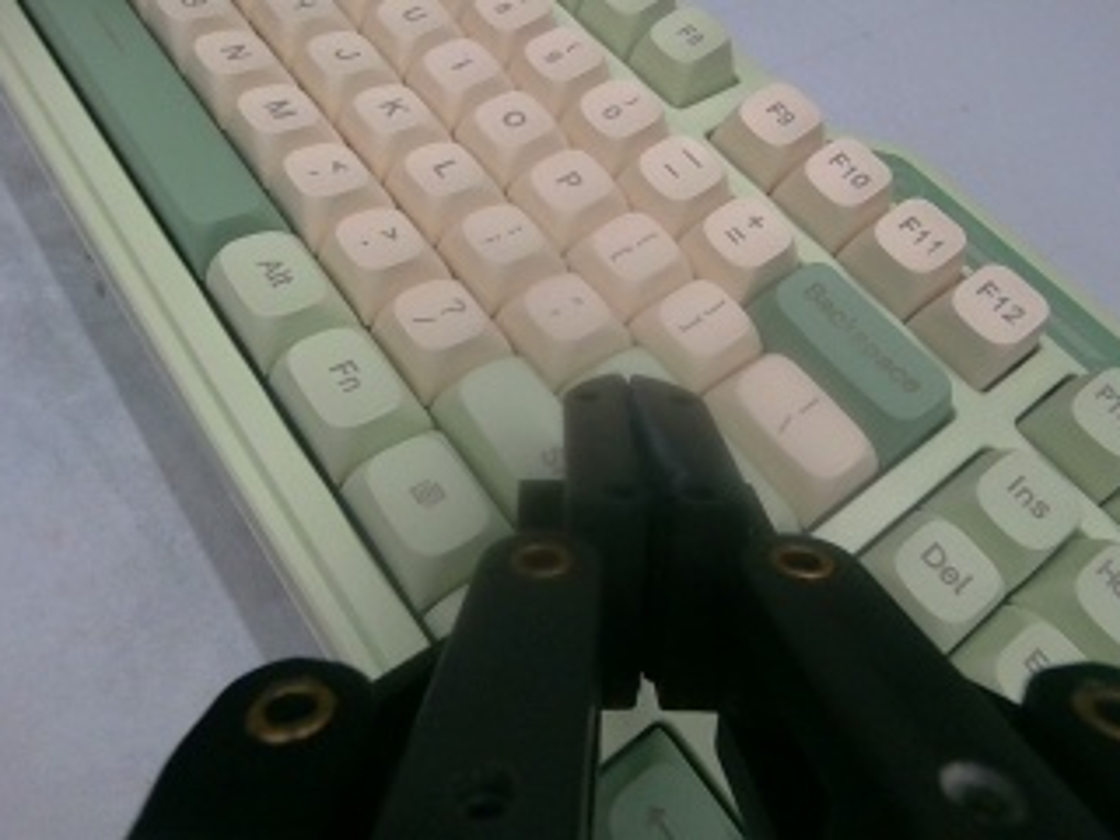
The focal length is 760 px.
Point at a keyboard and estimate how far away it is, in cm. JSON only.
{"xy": [435, 208], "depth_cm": 13.7}
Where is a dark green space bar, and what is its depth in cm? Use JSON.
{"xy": [197, 183], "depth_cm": 13.2}
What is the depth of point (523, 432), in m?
0.114
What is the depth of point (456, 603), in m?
0.102
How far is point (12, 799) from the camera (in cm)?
10.5
